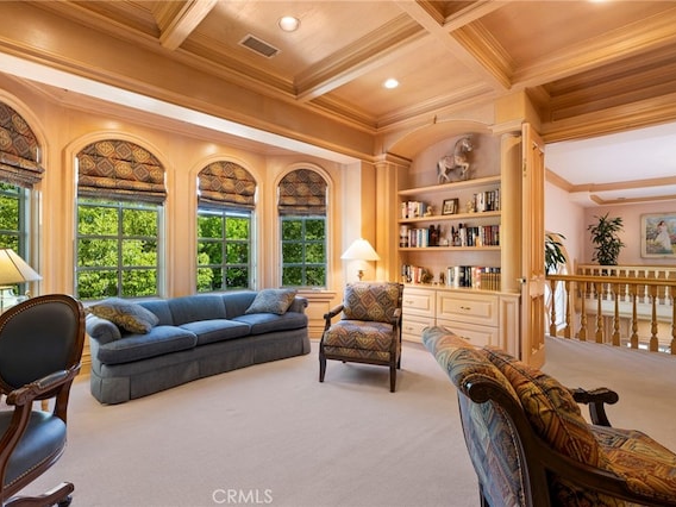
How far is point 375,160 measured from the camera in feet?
16.2

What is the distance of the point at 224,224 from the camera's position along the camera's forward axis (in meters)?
4.71

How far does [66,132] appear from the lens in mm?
3334

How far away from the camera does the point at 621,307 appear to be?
696 cm

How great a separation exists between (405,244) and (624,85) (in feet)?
9.25

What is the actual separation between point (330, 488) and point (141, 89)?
125 inches

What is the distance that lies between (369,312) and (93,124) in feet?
11.6

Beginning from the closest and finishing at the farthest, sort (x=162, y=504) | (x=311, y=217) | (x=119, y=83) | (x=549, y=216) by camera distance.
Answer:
(x=162, y=504), (x=119, y=83), (x=311, y=217), (x=549, y=216)

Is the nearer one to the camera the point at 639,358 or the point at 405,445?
the point at 405,445

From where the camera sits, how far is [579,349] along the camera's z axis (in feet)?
14.6

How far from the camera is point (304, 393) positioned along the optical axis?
3014 mm

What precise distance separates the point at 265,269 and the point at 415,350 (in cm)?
232

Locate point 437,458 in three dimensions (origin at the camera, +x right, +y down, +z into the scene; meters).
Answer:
(0.59, 1.23, 2.09)

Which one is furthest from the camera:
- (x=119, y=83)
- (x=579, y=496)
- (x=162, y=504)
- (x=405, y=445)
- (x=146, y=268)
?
(x=146, y=268)

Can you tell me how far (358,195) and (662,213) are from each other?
762 cm

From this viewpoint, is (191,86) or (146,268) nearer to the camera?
(191,86)

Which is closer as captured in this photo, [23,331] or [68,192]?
[23,331]

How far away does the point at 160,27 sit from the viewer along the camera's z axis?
268cm

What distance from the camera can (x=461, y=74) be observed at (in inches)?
140

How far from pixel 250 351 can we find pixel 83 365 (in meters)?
1.65

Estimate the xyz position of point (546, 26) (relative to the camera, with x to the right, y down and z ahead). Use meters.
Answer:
(1.65, -1.80, 2.83)

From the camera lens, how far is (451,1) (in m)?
2.48

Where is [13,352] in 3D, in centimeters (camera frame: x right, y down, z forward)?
(-166, 51, 168)
